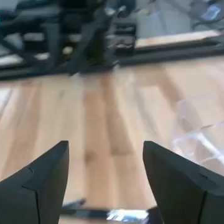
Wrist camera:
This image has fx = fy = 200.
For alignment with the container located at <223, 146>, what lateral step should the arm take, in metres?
right by 0.202 m
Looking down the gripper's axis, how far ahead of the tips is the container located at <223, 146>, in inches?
7.0 in
